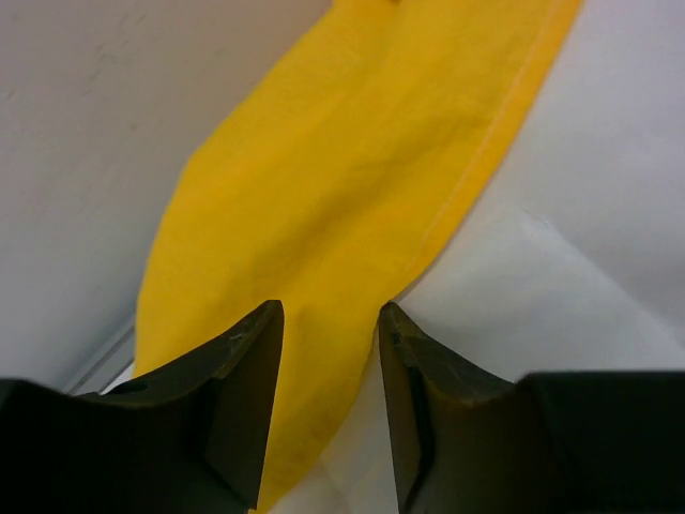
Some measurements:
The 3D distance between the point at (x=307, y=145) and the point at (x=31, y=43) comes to 15.8 centimeters.
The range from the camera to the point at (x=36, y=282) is 32.4 centimeters.
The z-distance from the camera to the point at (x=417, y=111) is 15.7 centimeters.
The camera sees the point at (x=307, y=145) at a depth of 17.5 centimeters.
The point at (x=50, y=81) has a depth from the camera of 22.4 centimeters.
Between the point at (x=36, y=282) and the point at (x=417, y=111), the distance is 32.6 centimeters.
